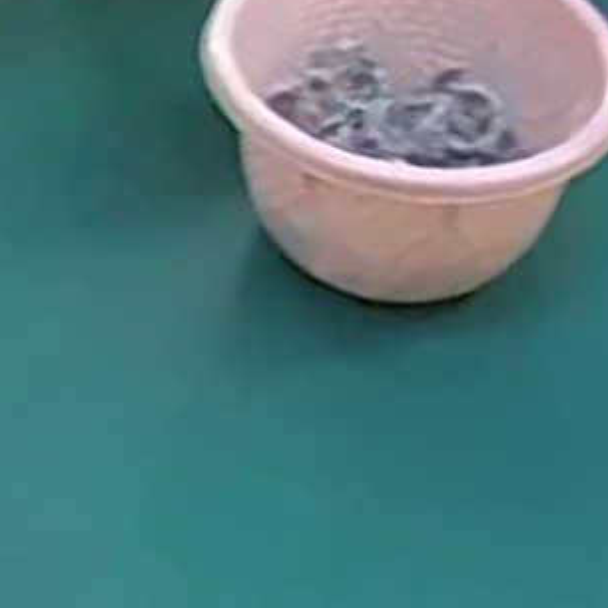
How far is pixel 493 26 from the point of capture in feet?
2.017

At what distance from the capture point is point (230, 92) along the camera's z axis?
0.528 meters

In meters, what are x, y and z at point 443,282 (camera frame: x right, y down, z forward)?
(0.052, -0.008, 0.569)

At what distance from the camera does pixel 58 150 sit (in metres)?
0.637

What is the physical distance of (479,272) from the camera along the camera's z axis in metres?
0.563

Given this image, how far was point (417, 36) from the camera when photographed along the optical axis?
2.069 feet

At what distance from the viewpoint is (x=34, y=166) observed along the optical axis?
0.631 m

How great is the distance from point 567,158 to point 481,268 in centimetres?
5.8

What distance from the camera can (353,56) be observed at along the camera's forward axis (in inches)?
24.23

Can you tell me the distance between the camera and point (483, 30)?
61.7 cm

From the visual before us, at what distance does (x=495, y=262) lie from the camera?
0.557 metres

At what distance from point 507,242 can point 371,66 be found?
4.52 inches

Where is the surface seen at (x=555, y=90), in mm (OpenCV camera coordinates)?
(100, -85, 608)

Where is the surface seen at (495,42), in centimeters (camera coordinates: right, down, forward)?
(7.7, -10.5, 61.7)
